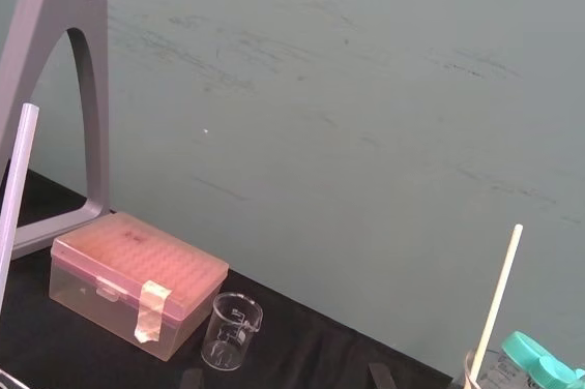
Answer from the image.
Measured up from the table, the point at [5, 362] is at 0.0 centimeters.
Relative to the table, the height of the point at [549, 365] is 11.9 centimeters.
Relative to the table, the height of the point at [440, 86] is 25.3 centimeters.
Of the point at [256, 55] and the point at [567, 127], the point at [256, 55] is lower.
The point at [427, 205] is 9.2 centimeters above the table.
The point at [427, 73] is 26.3 centimeters above the table.
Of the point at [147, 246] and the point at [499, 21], the point at [147, 246] is lower.
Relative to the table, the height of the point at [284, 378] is 0.0 centimeters.
